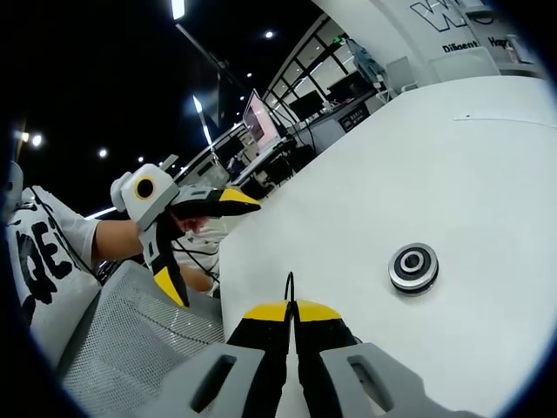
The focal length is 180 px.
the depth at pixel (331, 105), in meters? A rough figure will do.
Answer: The depth is 2.1 metres.
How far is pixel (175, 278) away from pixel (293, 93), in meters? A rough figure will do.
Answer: roughly 5.0 metres
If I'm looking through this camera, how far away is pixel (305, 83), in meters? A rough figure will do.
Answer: Approximately 3.6 metres.
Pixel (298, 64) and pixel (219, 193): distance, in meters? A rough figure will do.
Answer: The distance is about 4.6 metres.
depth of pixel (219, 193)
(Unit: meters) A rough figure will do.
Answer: Looks like 0.2 metres.
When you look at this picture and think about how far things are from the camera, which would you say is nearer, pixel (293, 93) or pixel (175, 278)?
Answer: Going with pixel (175, 278).
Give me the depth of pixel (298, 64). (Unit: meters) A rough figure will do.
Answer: Around 3.3 metres.
